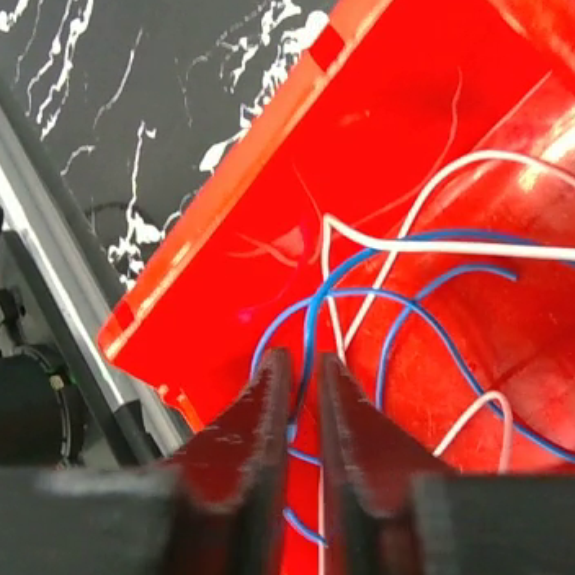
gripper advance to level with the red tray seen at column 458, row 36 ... 0.037 metres
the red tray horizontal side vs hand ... right
